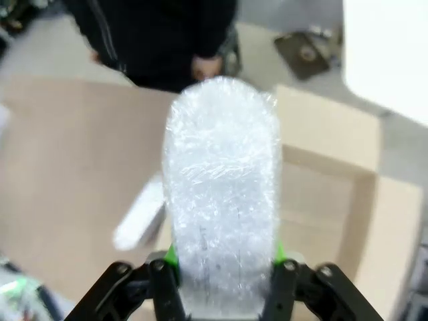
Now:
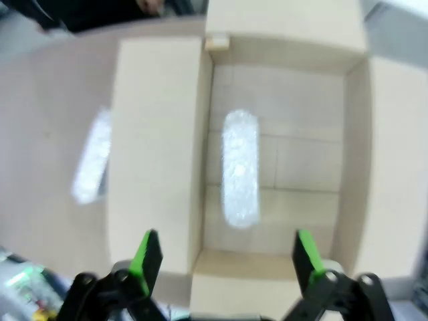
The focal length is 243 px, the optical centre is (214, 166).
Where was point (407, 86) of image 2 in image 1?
[401, 199]
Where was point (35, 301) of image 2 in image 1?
[21, 312]
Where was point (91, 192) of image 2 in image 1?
[131, 242]
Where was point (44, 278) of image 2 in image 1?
[38, 293]
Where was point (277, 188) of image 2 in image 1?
hidden
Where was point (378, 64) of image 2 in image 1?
[383, 181]
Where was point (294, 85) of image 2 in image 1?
[314, 183]
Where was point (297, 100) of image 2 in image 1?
[314, 196]
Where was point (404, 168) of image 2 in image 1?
[386, 260]
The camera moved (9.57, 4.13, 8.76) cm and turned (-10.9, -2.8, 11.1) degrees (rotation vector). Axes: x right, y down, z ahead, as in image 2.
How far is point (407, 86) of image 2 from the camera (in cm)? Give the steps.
In image 1: (401, 199)
Lens distortion: too large to triangulate
Depth by eye: about 27.1 cm
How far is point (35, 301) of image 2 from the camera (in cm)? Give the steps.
In image 1: (21, 312)
Lens distortion: too large to triangulate
Depth by eye: about 65.7 cm
